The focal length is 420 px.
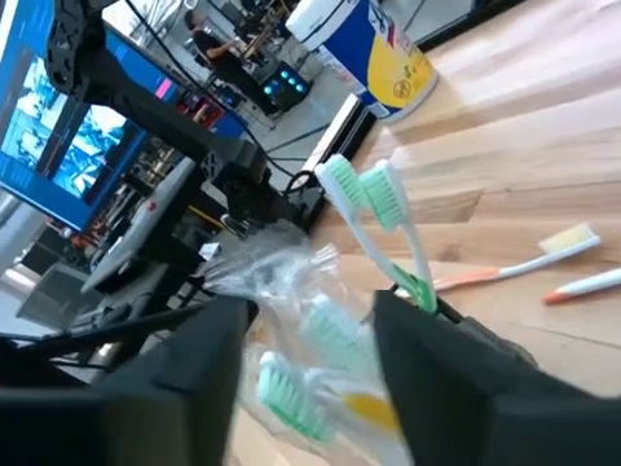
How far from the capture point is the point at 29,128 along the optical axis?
107.6 centimetres

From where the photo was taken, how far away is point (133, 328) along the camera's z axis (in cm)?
52.0

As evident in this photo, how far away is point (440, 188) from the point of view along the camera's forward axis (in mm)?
466

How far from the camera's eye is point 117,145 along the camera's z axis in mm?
1095

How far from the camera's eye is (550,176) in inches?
14.24

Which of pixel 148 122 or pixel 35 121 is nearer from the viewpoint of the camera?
pixel 148 122

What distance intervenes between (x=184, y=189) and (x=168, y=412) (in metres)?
1.076

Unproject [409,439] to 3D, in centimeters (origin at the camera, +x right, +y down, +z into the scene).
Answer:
(2.0, 4.1, 8.6)

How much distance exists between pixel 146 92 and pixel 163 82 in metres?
0.451

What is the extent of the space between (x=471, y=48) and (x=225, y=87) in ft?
17.647

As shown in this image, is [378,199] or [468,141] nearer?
[378,199]

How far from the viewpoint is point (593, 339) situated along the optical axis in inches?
10.22

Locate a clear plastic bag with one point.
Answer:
[281, 278]

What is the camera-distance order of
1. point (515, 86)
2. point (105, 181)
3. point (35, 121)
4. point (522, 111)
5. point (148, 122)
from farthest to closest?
point (105, 181), point (35, 121), point (148, 122), point (515, 86), point (522, 111)

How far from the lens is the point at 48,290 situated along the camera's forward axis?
2.339 meters

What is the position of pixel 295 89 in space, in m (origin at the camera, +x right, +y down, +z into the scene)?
(-0.196, -1.791, 5.262)

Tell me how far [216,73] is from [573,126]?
5453mm

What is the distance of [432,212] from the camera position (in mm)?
450
